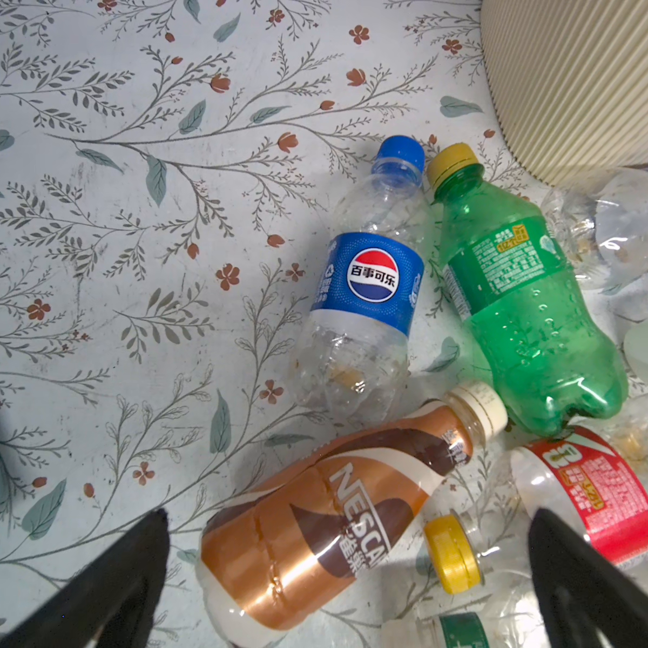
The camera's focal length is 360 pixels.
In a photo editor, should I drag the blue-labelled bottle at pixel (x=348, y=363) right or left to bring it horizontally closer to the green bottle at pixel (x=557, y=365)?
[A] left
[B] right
B
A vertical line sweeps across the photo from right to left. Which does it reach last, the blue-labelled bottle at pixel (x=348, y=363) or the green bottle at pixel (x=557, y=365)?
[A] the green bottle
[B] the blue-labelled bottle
B
